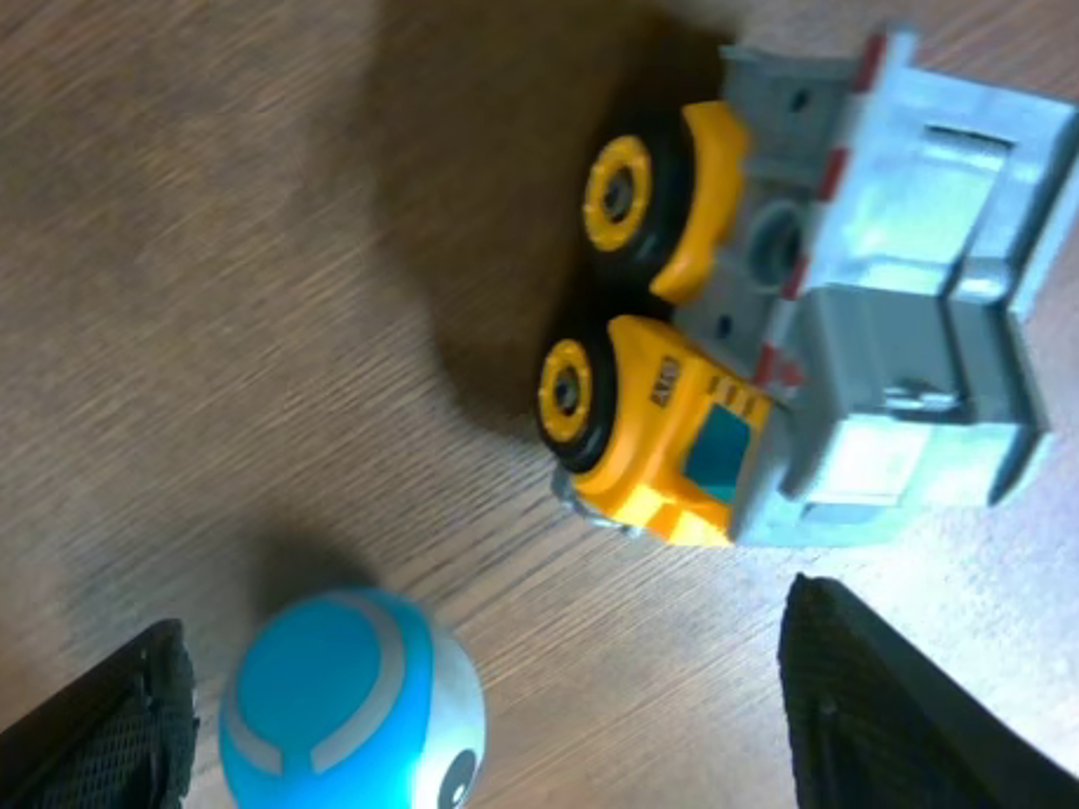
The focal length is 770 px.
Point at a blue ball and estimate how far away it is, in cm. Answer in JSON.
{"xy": [353, 718], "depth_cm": 14.8}
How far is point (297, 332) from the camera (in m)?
0.16
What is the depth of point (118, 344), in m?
0.16
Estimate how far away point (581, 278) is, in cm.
17.5
